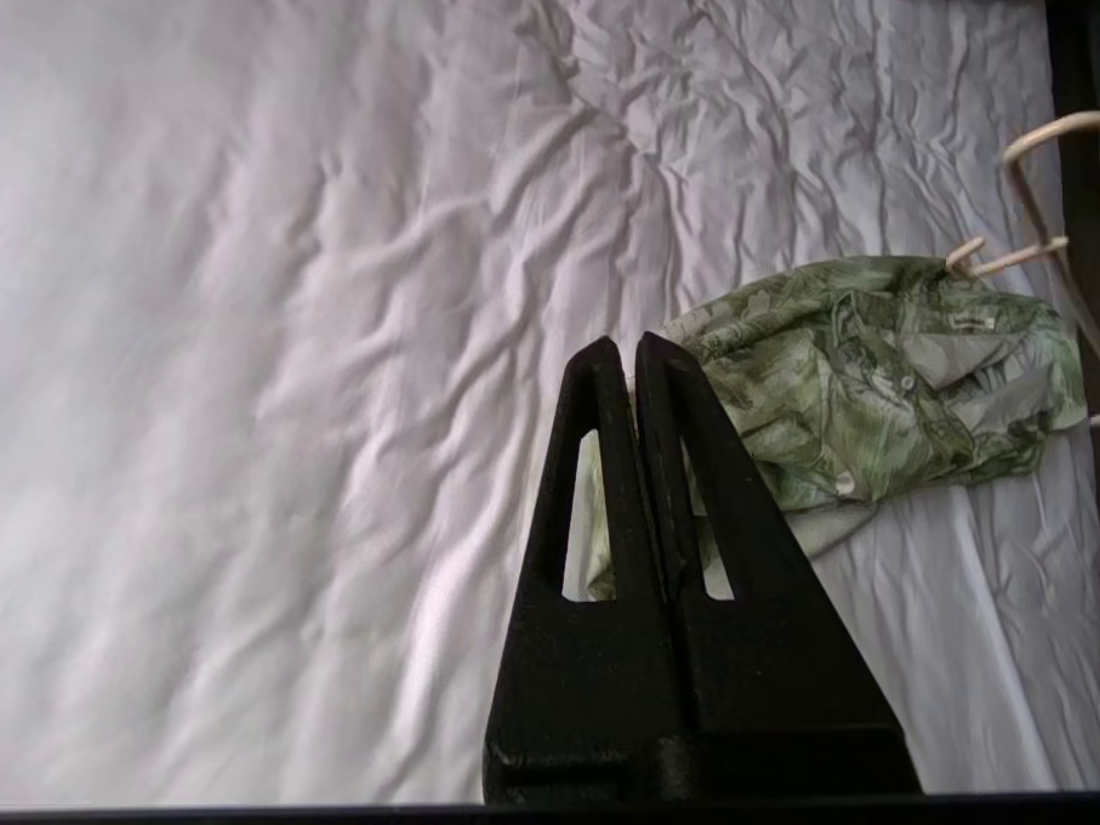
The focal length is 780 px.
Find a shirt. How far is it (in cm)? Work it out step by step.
Location: (875, 376)
Edges: (840, 260), (924, 483)
Size in pixels = √((924 - 840)² + (483 - 260)²) = 238 px
True size ≈ 22.4 cm
Distance from the camera = focal length · true size / size in pixels = 780 · 22.4 / 238 = 73.4 cm
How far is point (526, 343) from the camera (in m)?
0.608
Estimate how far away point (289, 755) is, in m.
0.459
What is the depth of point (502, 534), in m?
0.554
